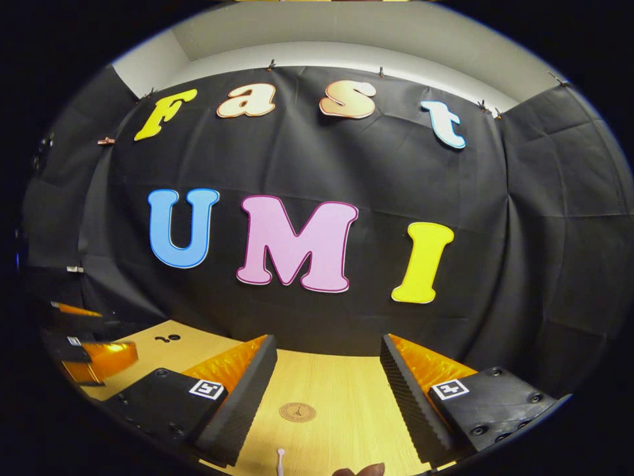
### What's the distance from my viewpoint to the desktop at [347, 390]? In inches, please. Answer in a sentence.
It's roughly 18.6 inches from the lens.

### What is the depth value of pixel [398, 332]? In inches, please. Tell me briefly.
25.7 inches from the camera.

